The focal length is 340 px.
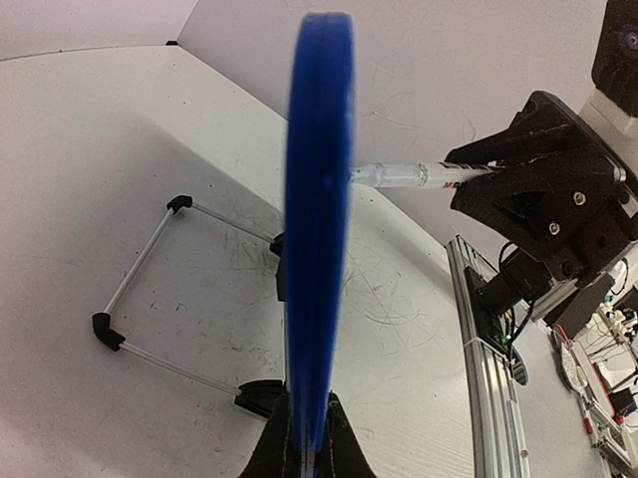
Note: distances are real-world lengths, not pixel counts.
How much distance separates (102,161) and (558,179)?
1.097ft

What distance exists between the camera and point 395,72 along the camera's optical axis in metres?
0.562

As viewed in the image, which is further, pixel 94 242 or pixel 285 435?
pixel 94 242

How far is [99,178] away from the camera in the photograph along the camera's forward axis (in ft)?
0.832

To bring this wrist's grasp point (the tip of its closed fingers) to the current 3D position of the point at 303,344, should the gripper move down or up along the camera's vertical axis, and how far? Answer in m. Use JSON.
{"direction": "up", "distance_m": 0.036}

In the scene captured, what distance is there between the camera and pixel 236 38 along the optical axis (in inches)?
23.64

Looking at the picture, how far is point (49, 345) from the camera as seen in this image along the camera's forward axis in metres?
0.147

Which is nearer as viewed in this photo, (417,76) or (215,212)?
(215,212)

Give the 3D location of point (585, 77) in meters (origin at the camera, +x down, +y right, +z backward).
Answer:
(-0.299, 0.528, -0.454)

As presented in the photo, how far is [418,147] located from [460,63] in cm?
18.3

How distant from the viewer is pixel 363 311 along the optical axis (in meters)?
0.347

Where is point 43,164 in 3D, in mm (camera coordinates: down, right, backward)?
(-57, -226, -221)

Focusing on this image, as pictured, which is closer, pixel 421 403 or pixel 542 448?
pixel 421 403

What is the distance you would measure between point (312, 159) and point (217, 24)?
726mm

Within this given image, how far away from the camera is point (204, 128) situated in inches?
16.46

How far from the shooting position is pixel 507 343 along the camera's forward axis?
18.45 inches

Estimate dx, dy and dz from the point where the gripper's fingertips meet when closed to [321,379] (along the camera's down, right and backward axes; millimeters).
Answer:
(-28, 1, 42)

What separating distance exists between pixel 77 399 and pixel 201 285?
5.11 inches

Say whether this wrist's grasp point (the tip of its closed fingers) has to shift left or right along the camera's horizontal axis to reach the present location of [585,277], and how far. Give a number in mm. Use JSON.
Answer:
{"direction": "right", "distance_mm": 141}

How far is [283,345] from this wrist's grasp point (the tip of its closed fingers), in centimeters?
16.8

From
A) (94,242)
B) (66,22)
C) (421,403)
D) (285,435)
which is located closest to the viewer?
(285,435)

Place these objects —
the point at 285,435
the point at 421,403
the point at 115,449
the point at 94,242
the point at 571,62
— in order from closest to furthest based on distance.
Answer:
1. the point at 285,435
2. the point at 115,449
3. the point at 94,242
4. the point at 421,403
5. the point at 571,62

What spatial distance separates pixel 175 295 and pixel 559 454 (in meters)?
0.591

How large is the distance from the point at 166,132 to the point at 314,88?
37.9 cm

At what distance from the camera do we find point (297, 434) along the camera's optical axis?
6.3 centimetres

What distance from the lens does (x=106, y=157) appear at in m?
0.275

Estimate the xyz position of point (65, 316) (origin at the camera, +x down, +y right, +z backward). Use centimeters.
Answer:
(5.1, -14.9, -16.5)
